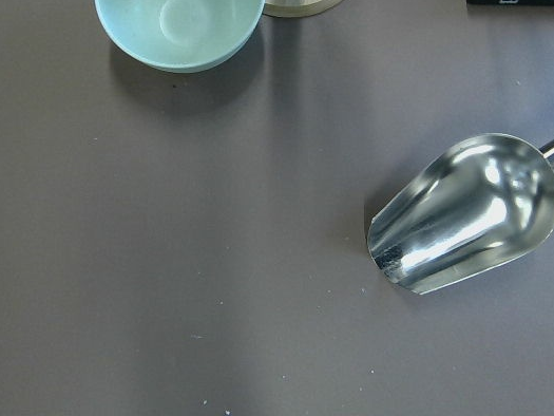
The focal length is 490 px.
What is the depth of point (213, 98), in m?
0.426
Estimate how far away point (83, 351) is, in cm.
38.9
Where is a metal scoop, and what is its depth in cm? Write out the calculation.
Location: (482, 205)
Edge pixels: (470, 138), (516, 258)
Size in pixels = sqrt((516 - 470)^2 + (258 - 138)^2) = 129 px
Actual size: about 9.8 cm
Depth = focal length * actual size / size in pixels = 490 * 9.8 / 129 = 37.2 cm
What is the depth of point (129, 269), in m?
0.400
